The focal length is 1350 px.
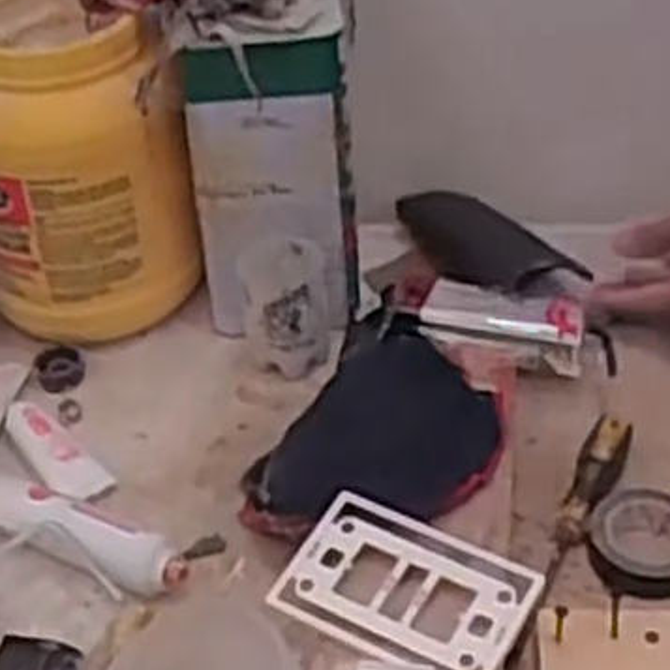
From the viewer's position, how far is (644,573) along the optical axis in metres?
0.76

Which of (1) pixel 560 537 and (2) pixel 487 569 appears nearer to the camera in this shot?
(2) pixel 487 569

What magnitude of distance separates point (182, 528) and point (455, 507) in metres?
0.18

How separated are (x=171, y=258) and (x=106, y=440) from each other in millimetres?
134

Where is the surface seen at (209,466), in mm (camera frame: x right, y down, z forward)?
(-80, 83, 864)

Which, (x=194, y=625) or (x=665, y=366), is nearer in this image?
(x=194, y=625)

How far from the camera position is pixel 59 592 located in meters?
0.79

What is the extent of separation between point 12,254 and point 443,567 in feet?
1.27

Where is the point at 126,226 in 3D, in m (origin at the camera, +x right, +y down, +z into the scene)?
(-0.139, -0.073, 0.895)

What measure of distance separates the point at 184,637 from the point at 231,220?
0.31 m

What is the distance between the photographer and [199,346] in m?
0.96

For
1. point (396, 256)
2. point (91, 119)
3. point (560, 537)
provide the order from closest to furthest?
1. point (560, 537)
2. point (91, 119)
3. point (396, 256)

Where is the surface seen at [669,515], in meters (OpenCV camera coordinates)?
(0.192, 0.103, 0.788)

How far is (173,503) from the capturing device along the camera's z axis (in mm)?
838

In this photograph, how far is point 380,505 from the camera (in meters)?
0.73

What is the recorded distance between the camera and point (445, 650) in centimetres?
66.7

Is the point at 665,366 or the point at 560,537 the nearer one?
the point at 560,537

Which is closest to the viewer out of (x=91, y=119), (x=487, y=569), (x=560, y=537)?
(x=487, y=569)

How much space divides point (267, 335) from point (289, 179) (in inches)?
4.09

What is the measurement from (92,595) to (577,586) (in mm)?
272

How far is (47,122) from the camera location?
857mm

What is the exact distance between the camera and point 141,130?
0.86 metres

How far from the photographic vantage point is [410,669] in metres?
0.65
